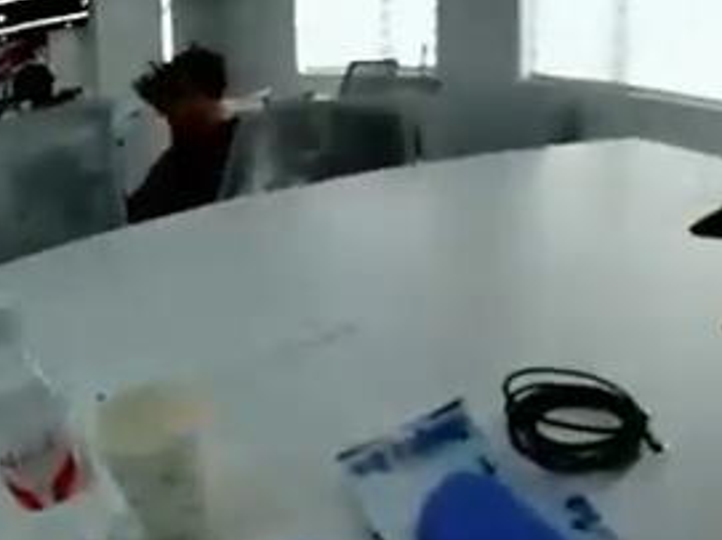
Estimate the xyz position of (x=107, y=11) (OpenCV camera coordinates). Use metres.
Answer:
(-2.615, -2.581, 4.882)

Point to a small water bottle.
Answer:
(22, 421)

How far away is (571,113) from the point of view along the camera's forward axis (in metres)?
2.729

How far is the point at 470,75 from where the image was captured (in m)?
3.307

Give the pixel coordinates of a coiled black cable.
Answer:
[576,418]

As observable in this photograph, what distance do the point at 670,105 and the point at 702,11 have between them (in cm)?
47.6

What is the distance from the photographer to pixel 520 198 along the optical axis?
1.009 metres

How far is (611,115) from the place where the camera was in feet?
8.258

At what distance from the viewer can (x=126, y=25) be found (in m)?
5.036

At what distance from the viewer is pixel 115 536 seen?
335 mm

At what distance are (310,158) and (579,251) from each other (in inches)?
47.36

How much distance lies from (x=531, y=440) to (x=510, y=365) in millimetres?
116

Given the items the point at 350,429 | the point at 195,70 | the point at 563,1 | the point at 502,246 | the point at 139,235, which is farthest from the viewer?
the point at 563,1

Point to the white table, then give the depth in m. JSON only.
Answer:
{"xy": [416, 235], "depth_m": 0.847}

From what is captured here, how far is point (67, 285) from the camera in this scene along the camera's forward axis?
30.84 inches

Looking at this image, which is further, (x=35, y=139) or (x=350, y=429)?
(x=35, y=139)

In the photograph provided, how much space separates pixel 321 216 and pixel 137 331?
427 mm

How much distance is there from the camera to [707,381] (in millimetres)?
435

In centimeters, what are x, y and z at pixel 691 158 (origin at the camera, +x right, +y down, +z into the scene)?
(90.5, -32.9, 136.7)

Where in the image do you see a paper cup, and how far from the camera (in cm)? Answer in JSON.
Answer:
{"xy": [158, 456], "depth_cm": 29.9}

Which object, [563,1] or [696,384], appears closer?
[696,384]
